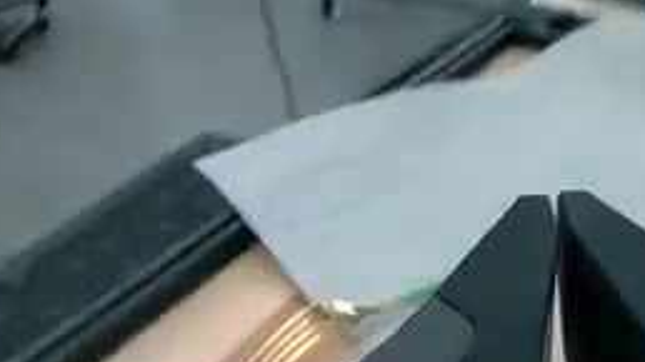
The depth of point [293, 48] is 280.4 cm.
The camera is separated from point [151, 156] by 227.4 cm.
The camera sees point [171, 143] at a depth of 231.9 cm.
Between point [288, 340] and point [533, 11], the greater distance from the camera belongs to point [533, 11].
